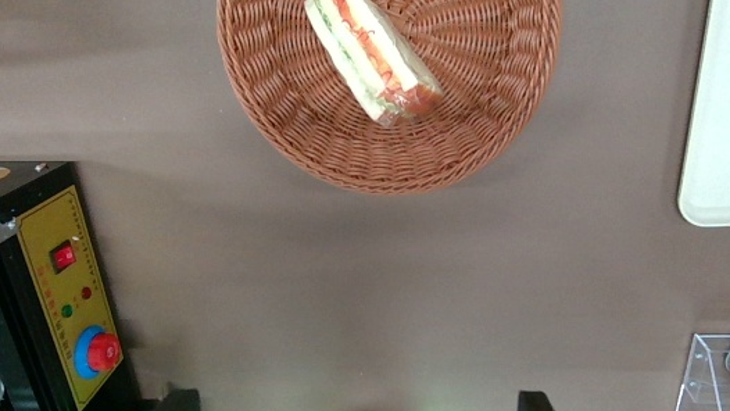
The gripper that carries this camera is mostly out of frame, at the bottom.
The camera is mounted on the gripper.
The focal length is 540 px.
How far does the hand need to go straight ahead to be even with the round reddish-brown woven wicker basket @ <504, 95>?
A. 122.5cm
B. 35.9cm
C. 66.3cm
B. 35.9cm
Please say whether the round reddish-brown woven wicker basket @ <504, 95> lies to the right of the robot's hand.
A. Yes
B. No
A. Yes
